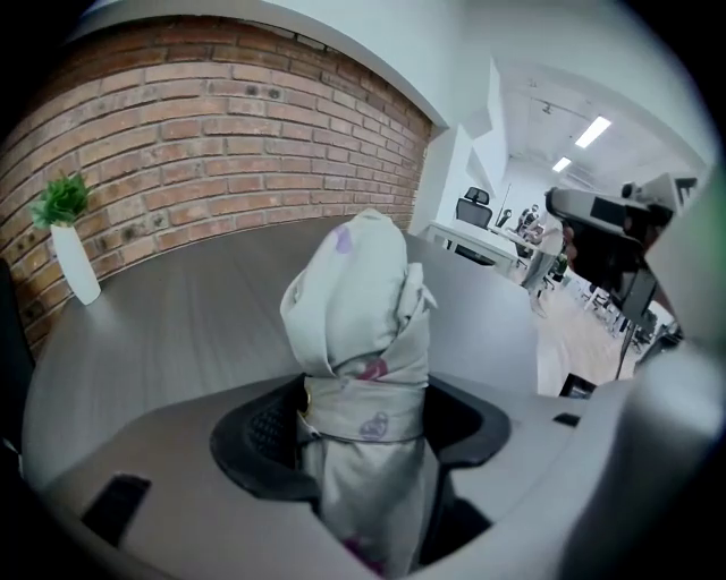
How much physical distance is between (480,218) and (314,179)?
2.335 metres

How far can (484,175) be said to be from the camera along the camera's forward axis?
2069 mm

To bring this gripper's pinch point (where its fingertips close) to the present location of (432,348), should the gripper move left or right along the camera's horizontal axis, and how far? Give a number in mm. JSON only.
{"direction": "right", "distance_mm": 92}

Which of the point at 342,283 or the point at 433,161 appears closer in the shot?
the point at 342,283

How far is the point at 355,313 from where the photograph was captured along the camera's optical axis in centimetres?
7.7

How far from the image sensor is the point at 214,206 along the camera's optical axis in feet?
1.281

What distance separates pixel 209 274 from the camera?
0.918ft

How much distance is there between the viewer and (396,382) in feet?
0.227

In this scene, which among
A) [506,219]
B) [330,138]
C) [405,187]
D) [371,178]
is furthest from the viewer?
[506,219]

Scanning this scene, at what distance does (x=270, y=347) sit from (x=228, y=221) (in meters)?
0.497

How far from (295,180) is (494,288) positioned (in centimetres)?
74.9

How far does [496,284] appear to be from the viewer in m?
0.439

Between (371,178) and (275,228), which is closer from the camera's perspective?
(275,228)

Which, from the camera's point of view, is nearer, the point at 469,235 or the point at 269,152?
the point at 269,152

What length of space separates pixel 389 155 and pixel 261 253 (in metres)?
0.875

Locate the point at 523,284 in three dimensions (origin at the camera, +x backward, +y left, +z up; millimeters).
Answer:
(-2334, -2780, 63)

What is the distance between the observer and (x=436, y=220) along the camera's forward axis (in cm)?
118.4

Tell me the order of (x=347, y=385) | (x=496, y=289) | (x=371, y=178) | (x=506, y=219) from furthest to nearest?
(x=506, y=219)
(x=371, y=178)
(x=496, y=289)
(x=347, y=385)

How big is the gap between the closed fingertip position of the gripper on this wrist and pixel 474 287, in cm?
41.4

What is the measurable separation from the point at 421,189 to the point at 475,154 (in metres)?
1.042

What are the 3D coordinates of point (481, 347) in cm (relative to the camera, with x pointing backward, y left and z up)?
(-24.0, -19.3, -9.6)

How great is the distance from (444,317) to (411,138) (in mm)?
1145

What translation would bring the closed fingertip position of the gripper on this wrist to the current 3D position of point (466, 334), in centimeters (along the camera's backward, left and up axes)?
(-14.9, -16.7, -2.5)

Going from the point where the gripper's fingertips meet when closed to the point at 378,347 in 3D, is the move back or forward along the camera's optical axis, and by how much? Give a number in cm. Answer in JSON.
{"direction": "back", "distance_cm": 3.7}

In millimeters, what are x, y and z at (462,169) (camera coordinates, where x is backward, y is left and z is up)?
(-1136, -821, 995)

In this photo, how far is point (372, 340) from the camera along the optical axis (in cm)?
7.3

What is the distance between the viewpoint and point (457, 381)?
0.173 meters
